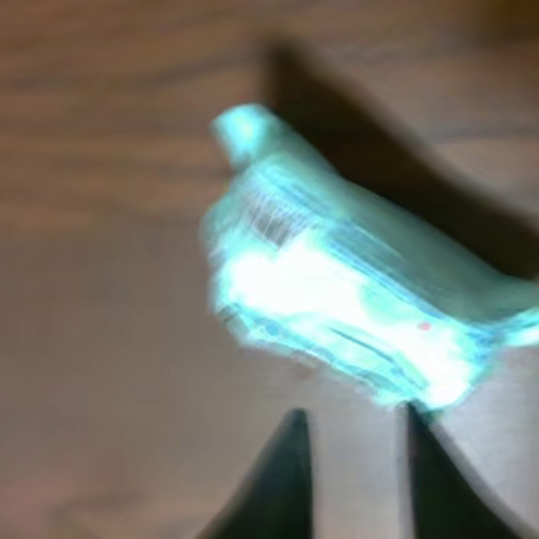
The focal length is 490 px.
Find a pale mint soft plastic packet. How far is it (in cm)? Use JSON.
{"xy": [351, 289], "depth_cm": 14.3}
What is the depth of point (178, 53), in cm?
16.4
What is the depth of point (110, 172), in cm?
19.5
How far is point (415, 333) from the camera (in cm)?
14.5
